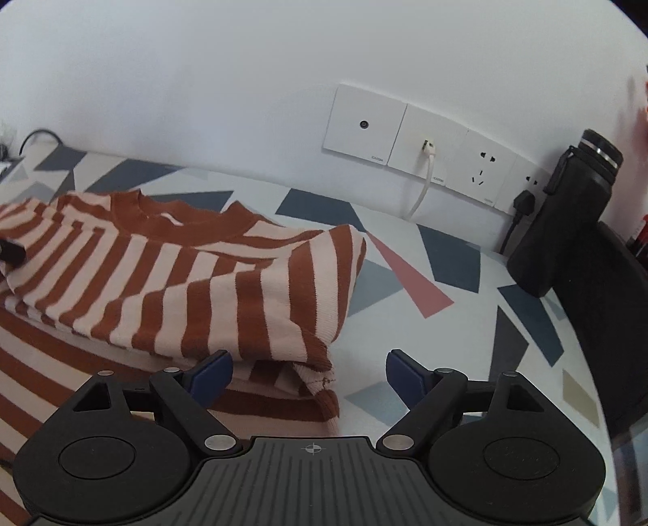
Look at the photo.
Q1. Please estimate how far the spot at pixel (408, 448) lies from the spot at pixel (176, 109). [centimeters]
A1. 45.9 cm

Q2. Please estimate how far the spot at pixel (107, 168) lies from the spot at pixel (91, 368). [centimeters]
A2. 33.9 cm

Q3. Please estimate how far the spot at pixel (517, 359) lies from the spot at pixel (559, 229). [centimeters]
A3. 19.1 cm

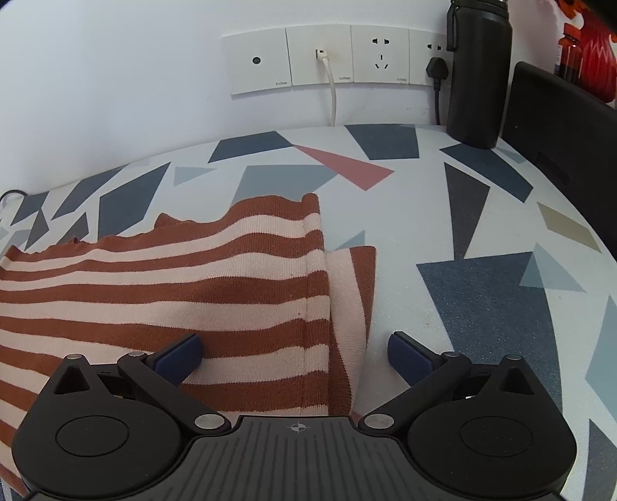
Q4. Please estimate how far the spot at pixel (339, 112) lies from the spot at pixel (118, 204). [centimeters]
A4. 33.1 cm

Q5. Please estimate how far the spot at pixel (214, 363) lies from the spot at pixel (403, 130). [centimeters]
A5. 38.4 cm

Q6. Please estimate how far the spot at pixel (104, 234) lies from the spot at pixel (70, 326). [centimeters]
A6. 12.5 cm

